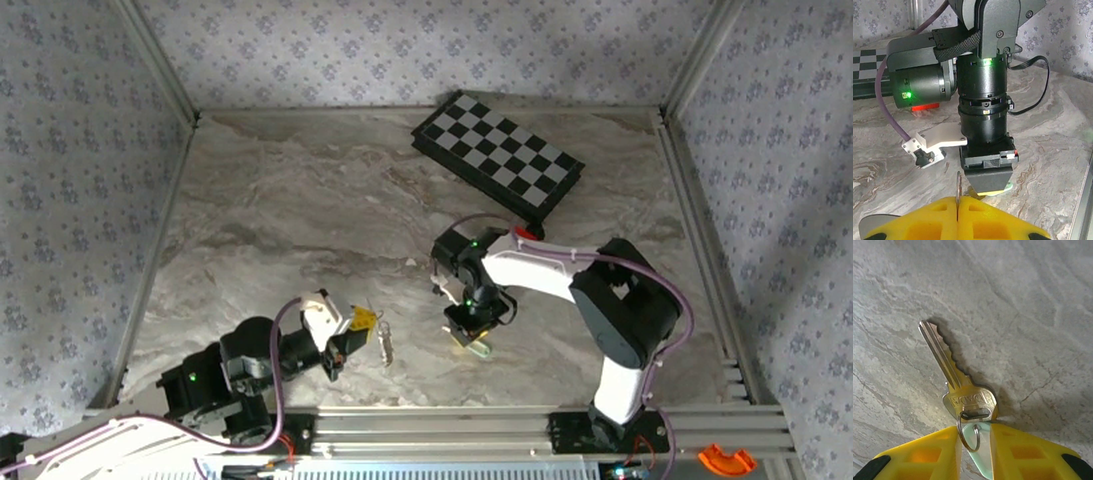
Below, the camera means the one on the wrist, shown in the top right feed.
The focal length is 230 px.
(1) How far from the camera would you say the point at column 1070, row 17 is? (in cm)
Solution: Depth: 66 centimeters.
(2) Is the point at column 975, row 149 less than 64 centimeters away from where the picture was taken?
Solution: yes
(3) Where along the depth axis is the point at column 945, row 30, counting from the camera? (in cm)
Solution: 24 centimeters.
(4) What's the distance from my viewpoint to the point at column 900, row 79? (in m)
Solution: Depth: 0.22 meters.
